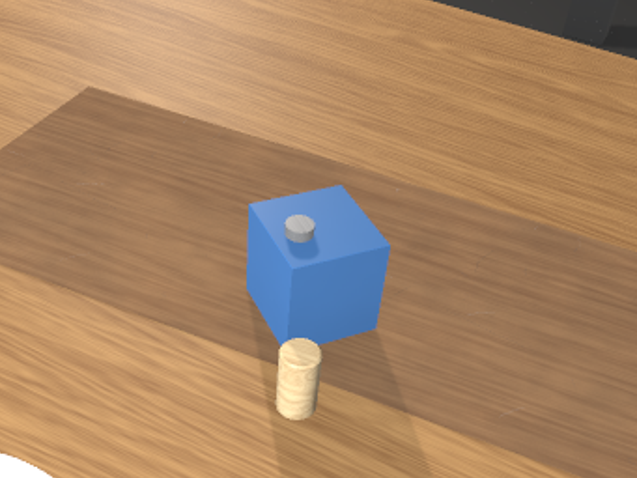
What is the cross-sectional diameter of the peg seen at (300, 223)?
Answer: 0.019m
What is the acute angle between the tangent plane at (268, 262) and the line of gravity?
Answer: 0 degrees
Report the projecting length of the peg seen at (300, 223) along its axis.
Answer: 0.008m
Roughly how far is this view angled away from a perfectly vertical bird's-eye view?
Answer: 52 degrees
